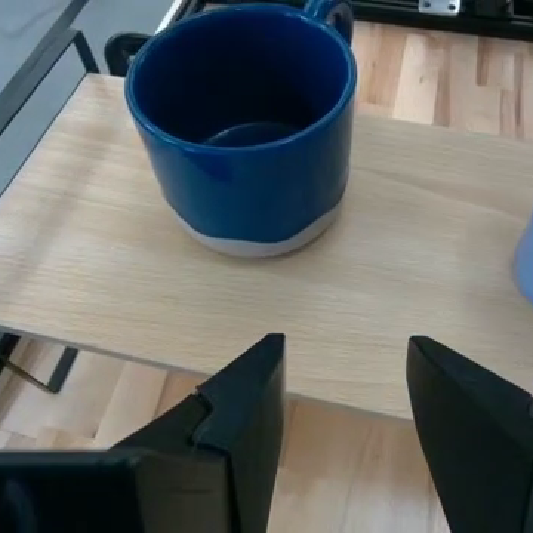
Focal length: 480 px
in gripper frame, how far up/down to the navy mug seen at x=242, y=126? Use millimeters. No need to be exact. up 38 mm
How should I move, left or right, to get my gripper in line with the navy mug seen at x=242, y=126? left
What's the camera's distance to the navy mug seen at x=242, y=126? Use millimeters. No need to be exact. 307 mm
